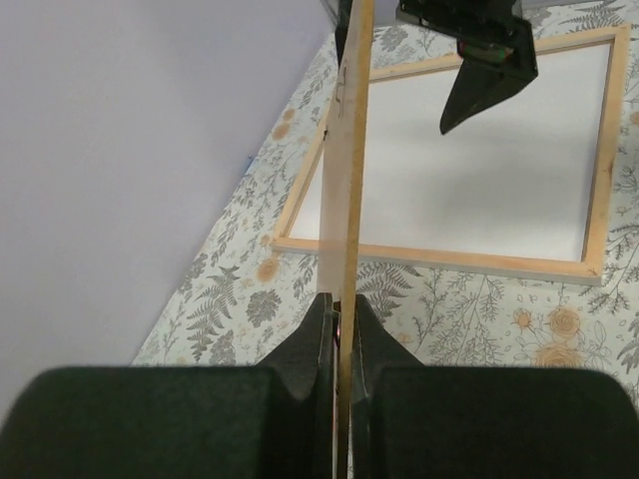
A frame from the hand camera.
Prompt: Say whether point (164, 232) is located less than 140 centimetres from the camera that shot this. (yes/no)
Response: Yes

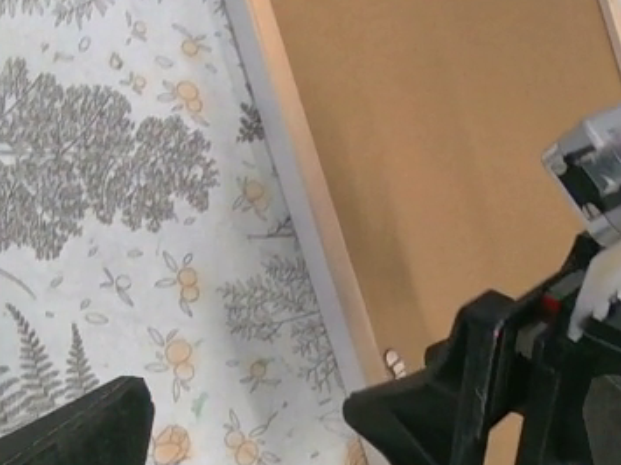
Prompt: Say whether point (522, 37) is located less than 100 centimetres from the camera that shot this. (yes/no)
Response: Yes

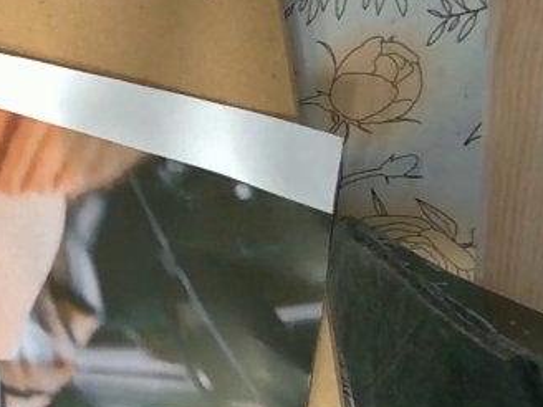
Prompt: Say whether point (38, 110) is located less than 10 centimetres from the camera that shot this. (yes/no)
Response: No

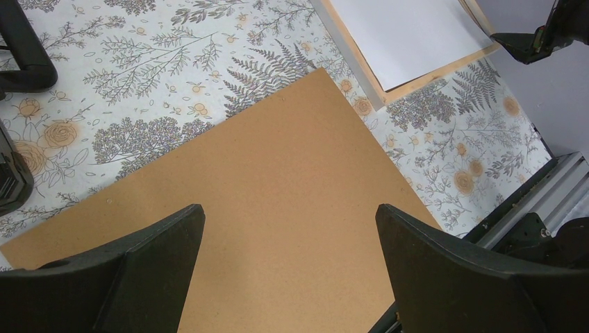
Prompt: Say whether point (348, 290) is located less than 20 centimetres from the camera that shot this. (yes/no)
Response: No

